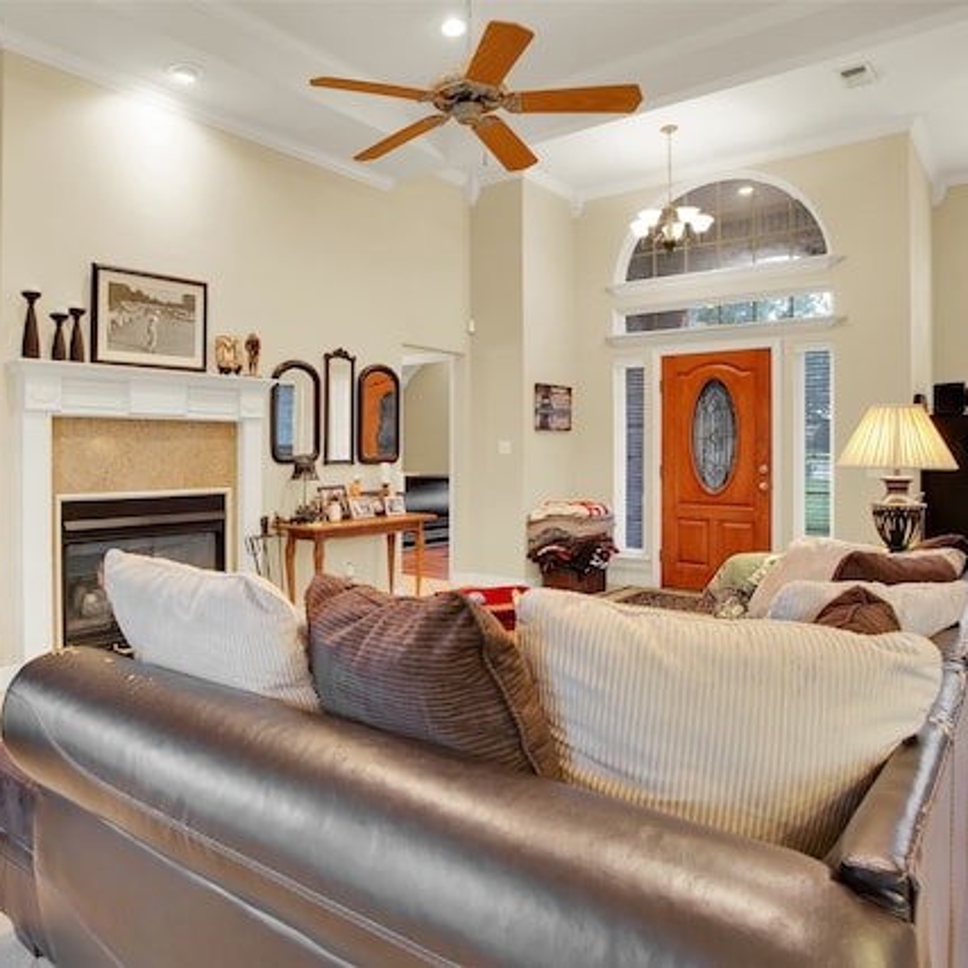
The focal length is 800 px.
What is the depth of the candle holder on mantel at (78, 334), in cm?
409.4
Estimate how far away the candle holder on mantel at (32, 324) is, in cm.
389.8
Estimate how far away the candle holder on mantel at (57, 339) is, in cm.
405.1
